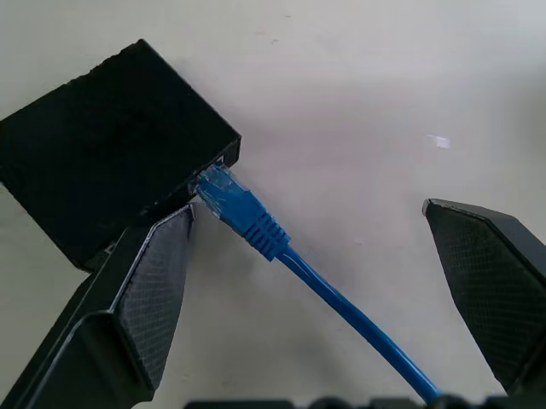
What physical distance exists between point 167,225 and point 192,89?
5.1cm

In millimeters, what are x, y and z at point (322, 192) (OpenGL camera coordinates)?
(19, 4, -121)

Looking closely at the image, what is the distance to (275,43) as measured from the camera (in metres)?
0.146

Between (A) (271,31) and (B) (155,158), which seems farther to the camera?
(A) (271,31)

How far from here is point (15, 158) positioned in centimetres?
9.6

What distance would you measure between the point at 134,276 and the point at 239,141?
0.193 feet

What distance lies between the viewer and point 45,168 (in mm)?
96

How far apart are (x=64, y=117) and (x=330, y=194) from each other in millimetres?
90

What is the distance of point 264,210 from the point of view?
3.96 inches

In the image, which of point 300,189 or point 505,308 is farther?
point 300,189

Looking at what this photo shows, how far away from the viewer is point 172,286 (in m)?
0.081

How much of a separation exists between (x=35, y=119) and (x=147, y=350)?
0.080 metres

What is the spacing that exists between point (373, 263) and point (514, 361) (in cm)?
4.8

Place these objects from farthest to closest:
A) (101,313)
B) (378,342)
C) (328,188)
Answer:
(328,188) > (378,342) > (101,313)

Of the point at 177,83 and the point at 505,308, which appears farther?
the point at 177,83

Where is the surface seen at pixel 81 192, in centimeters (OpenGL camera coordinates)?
(-5.3, 0.3, -9.5)

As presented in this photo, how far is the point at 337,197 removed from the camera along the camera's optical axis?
121 millimetres

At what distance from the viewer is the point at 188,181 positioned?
0.330ft

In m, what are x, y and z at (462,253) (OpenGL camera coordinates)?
(0.048, -0.012, -0.083)

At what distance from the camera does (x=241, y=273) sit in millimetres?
107

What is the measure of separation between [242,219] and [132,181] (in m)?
0.034

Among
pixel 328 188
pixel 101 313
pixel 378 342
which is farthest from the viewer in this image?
pixel 328 188

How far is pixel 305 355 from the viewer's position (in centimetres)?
9.6
